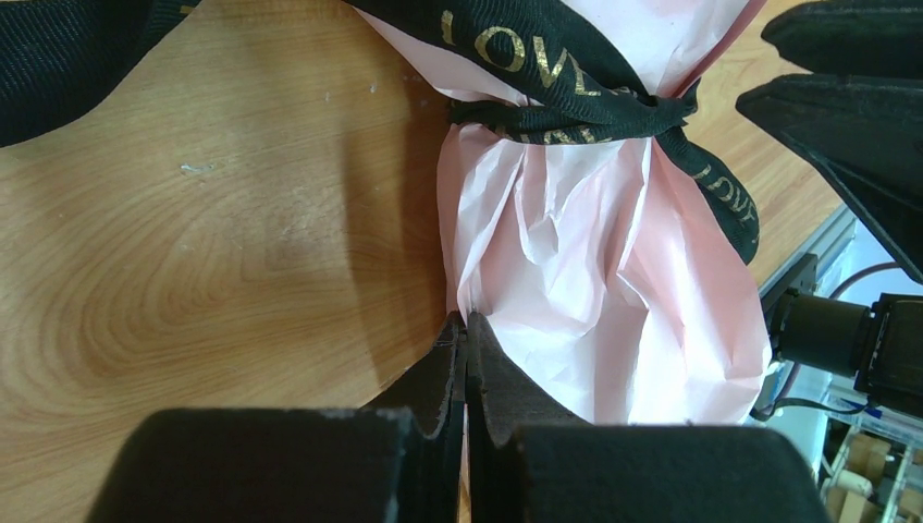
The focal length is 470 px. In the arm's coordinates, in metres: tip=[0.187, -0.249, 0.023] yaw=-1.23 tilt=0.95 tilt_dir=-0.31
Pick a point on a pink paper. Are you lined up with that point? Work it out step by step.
Pink paper: at (598, 267)
Spot straight below the gripper: (427, 307)
Error right in the image: about 0.031 m
Error up in the image: about 0.018 m
Image right, in the arm's axes = (cos(yaw), sin(yaw)) = (cos(-1.23), sin(-1.23)) = (0.334, -0.942)
Image up, in the arm's axes = (-sin(yaw), cos(yaw)) = (0.942, 0.334)
Move = error right * image right + error up * image up = 0.031 * (0.334, -0.942) + 0.018 * (0.942, 0.334) = (0.027, -0.023) m
Target = tip + move = (0.187, -0.249) + (0.027, -0.023) = (0.214, -0.272) m
Length of the move = sqrt(0.027^2 + (-0.023)^2) = 0.035 m
Lined up (within 0.02 m)? 0.035 >= 0.02, so no
